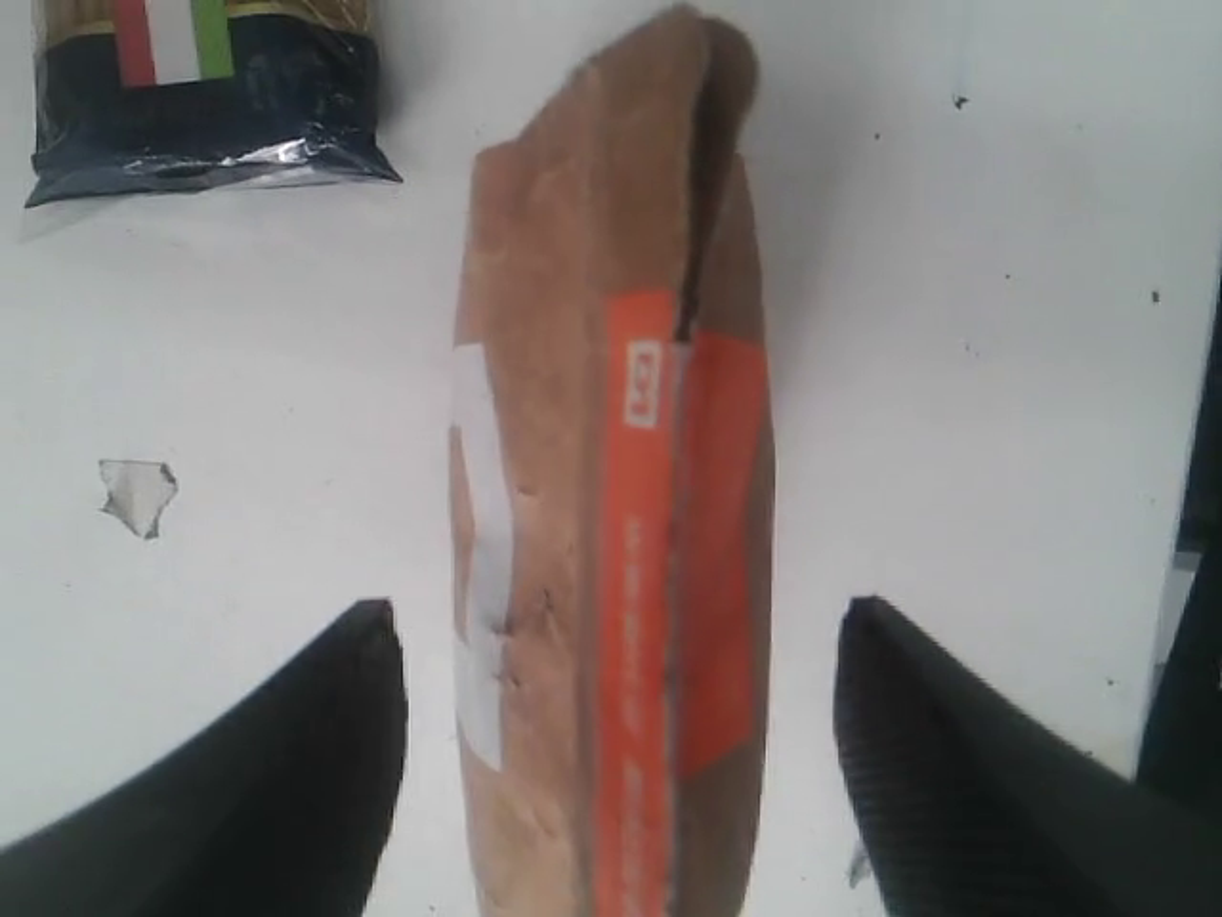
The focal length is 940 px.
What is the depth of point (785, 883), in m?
0.257
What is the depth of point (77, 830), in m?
0.071
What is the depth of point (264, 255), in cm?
26.8
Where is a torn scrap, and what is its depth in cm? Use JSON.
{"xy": [142, 488], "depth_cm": 26.7}
